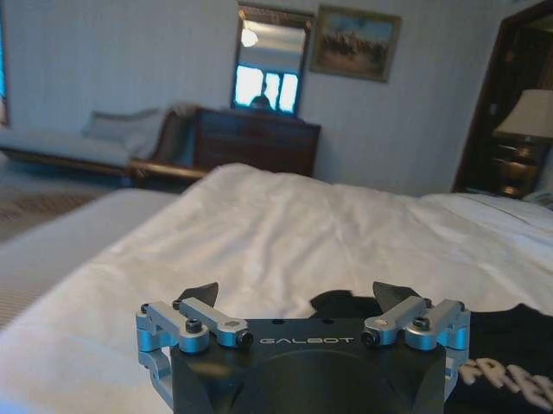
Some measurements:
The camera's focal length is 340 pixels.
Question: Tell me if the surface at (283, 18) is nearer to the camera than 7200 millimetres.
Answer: Yes

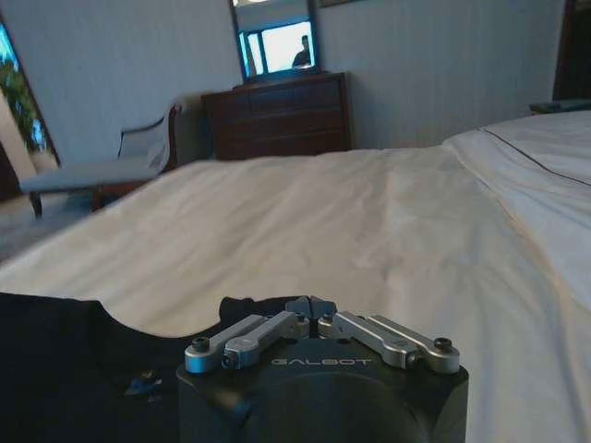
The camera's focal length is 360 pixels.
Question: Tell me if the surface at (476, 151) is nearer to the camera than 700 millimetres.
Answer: No

